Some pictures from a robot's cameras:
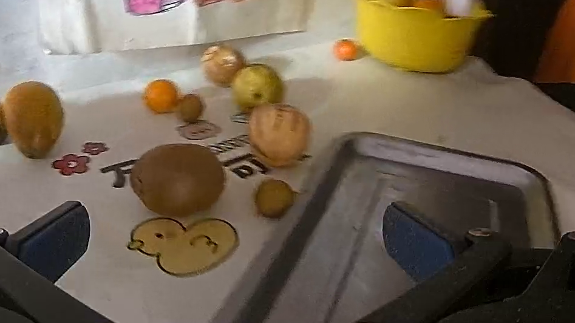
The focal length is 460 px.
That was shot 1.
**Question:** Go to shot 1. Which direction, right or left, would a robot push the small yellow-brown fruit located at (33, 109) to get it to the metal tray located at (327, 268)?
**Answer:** right

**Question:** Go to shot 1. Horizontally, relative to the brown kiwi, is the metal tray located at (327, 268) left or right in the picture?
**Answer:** right

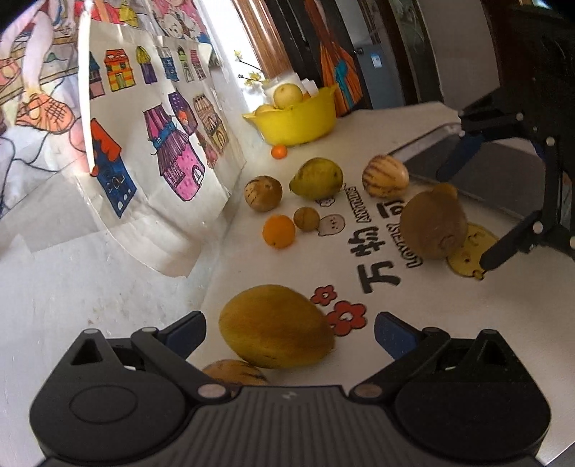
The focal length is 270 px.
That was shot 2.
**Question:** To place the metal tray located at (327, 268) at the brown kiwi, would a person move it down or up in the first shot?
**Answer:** up

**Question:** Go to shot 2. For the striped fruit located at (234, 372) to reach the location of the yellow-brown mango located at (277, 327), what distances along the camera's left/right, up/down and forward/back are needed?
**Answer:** right by 2.4cm; up by 2.5cm; forward by 0.9cm

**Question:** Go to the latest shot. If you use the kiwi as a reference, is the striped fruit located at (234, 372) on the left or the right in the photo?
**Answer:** left

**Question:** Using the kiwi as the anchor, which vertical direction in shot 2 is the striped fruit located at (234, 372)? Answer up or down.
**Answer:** down

